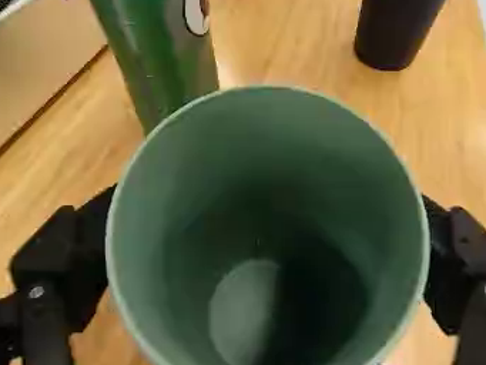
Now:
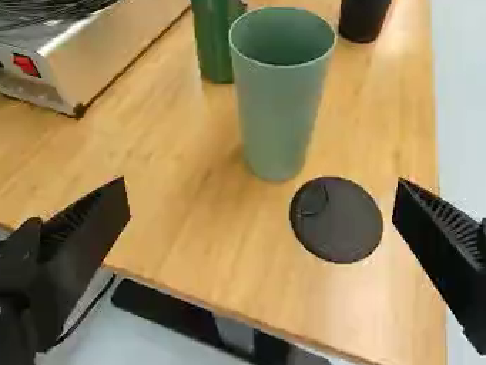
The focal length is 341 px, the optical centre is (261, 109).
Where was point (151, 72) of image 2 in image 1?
[68, 129]
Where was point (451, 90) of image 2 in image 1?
hidden
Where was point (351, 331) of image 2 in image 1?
out of view
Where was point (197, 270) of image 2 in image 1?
out of view
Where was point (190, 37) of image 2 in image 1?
hidden
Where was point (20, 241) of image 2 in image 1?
moved
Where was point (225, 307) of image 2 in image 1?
out of view
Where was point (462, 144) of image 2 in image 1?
hidden
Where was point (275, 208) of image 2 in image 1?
out of view
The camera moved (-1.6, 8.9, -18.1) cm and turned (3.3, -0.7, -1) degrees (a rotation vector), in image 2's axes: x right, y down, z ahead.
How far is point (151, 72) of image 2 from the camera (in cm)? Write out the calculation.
In image 1: (68, 129)
Lens distortion: small
Corrected for the turn = (68, 129) rotated by (-3.3, 0.7, 1) degrees = (72, 145)
Parallax in x = 72 - 151 = -79 px
Pixels from centre = 72 - 261 = -189 px
Depth = (focal length * move right - pixels from centre * move ahead) / parallax = (341 * (-1.6) - (-189) * (-18.1)) / (-79) = (-545.6 - 3420.9) / (-79) = -3966.5 / (-79) = 50.2 cm
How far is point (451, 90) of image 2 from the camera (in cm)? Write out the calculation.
In image 1: hidden, so can't triangulate
Depth ~ 154.3 cm
